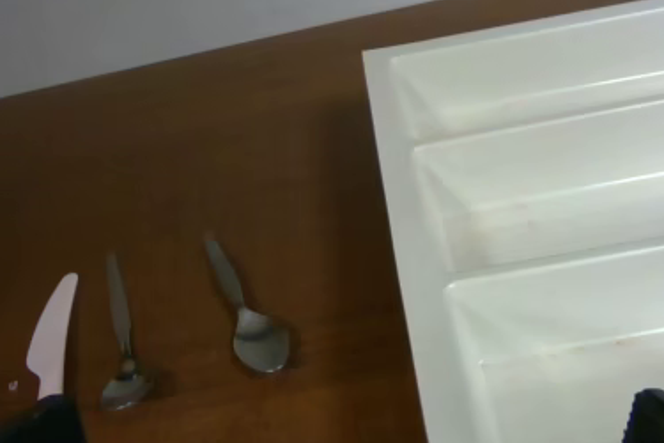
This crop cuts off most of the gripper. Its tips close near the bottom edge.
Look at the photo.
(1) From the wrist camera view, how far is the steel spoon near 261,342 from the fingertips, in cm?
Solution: about 21 cm
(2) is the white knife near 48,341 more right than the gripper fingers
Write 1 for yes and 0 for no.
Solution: 0
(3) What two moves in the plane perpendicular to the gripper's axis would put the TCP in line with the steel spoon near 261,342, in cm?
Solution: 5 cm to the left / 12 cm down
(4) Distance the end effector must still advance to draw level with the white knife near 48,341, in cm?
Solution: about 19 cm
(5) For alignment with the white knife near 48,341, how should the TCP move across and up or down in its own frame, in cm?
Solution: 18 cm to the left / 13 cm down
